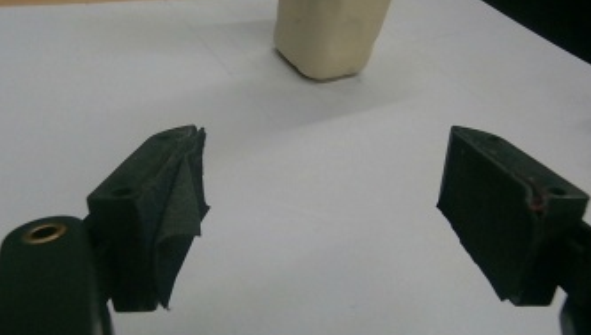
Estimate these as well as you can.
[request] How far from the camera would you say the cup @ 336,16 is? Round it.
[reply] Somewhere near 32 cm.
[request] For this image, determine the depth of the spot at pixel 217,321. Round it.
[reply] It's about 19 cm away.
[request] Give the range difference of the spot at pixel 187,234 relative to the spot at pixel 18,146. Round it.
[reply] Looks like -15 cm.
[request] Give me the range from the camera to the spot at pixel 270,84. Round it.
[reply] About 36 cm from the camera.
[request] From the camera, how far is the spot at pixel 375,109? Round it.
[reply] The depth is 36 cm.
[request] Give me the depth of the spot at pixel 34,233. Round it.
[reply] Around 7 cm.
